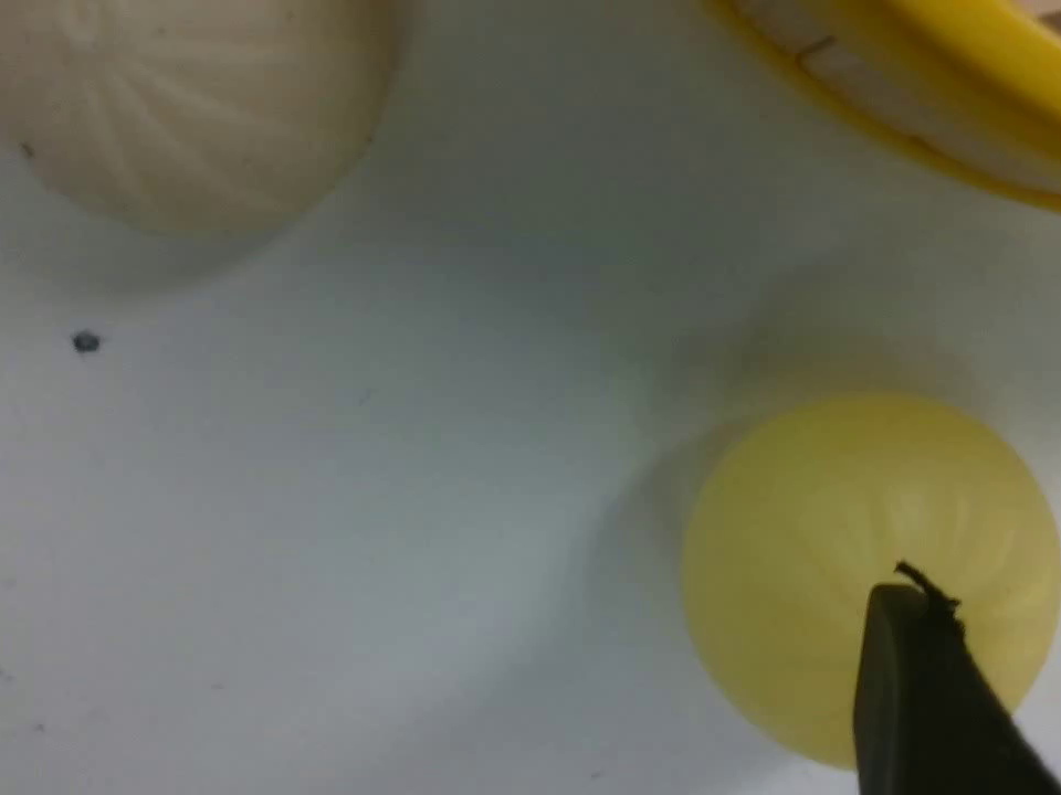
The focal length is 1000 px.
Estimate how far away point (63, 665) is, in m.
0.158
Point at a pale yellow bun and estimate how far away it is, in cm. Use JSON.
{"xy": [827, 529], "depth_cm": 13.1}
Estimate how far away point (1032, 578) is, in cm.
13.4
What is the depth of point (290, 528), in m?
0.154
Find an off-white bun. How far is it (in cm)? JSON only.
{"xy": [176, 101], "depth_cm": 11.8}
